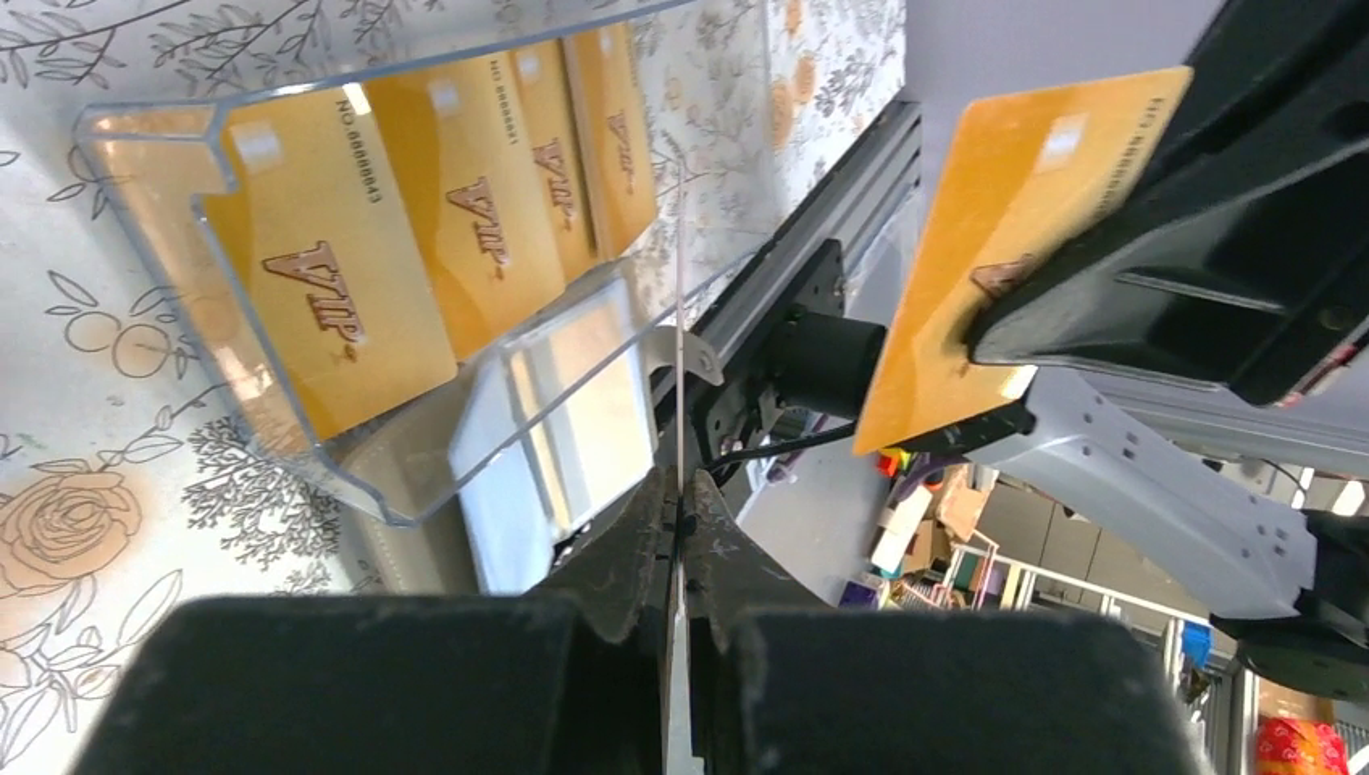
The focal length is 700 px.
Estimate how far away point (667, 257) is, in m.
0.337
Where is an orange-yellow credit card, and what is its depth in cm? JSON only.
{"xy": [1053, 146], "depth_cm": 12.1}
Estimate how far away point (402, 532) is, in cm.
21.5
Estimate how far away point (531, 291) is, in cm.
24.1
